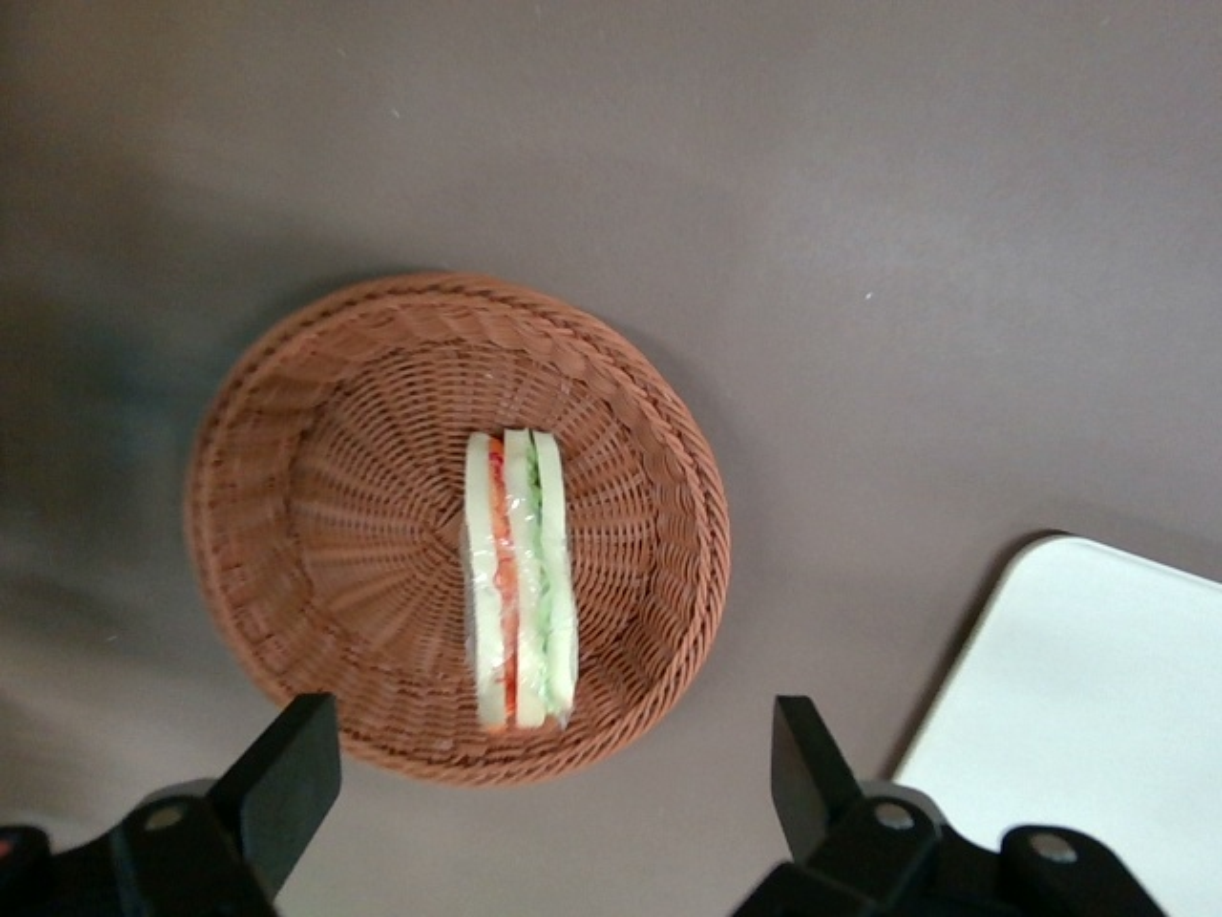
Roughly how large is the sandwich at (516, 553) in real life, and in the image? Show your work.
Actual span ≈ 14.9 cm
Edge pixels: (507, 430), (529, 726)
Apparent span = √((529 − 507)² + (726 − 430)²) = 297 px
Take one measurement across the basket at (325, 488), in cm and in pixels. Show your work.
Actual span ≈ 28.9 cm
Edge pixels: (233, 369), (688, 684)
Apparent span = √((688 − 233)² + (684 − 369)²) = 553 px
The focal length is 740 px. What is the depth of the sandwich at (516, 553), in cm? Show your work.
Distance from the camera = focal length × actual span ÷ apparent span = 740 × 14.9 ÷ 297 = 37.1 cm
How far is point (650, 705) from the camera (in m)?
0.411
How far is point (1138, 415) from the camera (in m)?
0.409
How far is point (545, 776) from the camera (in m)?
0.430
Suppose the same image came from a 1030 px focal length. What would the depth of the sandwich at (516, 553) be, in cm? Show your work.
Distance from the camera = focal length × actual span ÷ apparent span = 1030 × 14.9 ÷ 297 = 51.7 cm
